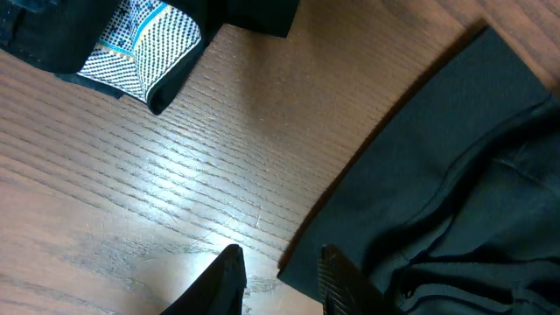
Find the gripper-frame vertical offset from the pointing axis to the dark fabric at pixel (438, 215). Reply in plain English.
Move the gripper 50 millimetres down.

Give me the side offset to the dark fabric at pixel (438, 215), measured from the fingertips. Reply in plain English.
Looks like 109 millimetres right.

